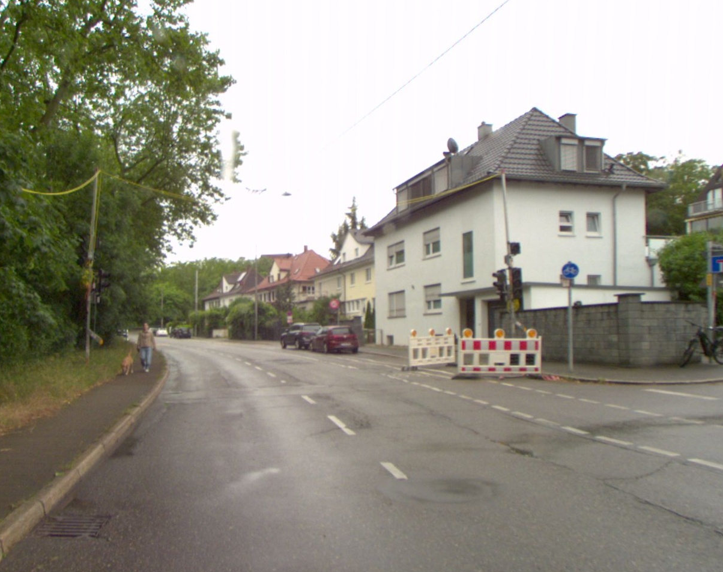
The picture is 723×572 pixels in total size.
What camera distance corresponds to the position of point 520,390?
13297mm

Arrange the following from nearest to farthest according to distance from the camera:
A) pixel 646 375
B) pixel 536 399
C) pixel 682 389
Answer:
pixel 536 399
pixel 682 389
pixel 646 375

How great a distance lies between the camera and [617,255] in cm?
2796

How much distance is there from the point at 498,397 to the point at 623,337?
17.5 feet

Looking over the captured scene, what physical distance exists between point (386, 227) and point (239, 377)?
1970 centimetres

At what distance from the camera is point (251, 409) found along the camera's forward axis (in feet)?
34.1

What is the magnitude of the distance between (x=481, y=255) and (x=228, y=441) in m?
20.6

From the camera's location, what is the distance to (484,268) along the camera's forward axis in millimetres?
26312

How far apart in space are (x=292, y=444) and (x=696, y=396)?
29.3ft

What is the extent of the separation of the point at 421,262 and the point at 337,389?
61.5ft

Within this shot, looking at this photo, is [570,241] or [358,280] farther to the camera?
[358,280]

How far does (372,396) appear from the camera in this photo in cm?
1213

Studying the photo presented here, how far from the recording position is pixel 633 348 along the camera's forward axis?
618 inches

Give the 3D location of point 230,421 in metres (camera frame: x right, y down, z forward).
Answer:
(-2.33, 2.37, 9.14)

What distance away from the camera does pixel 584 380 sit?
47.6ft

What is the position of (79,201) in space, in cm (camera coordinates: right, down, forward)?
(-888, -268, 1604)

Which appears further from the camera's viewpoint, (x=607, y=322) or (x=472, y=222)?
(x=472, y=222)

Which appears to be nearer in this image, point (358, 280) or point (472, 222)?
point (472, 222)

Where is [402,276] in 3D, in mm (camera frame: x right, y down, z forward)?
(2065, -506, 33677)

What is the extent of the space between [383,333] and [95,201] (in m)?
23.4

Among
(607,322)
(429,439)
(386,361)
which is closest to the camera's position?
(429,439)

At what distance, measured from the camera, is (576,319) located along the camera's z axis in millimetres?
17619

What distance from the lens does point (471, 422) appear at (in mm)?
9510
